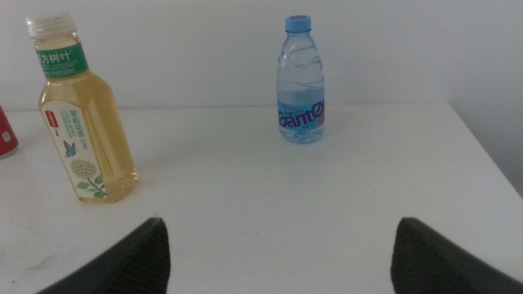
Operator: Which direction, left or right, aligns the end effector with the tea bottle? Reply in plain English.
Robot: Pretty sure it's left.
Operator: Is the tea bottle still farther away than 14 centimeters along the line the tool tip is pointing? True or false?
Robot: true
